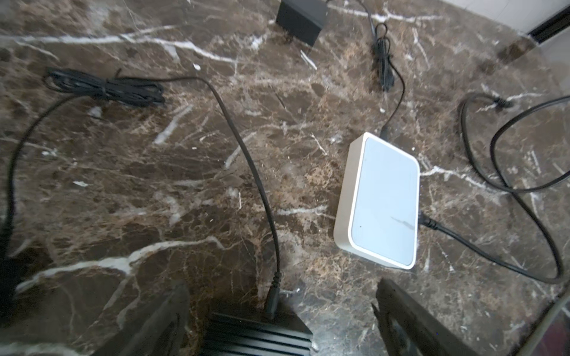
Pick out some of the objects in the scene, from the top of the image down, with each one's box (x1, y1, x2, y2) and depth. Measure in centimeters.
- black cable: [354, 0, 406, 141], 25.6 cm
- black power adapter: [276, 0, 327, 46], 20.7 cm
- black cable: [0, 68, 281, 317], 14.2 cm
- white rectangular box: [333, 133, 420, 269], 17.1 cm

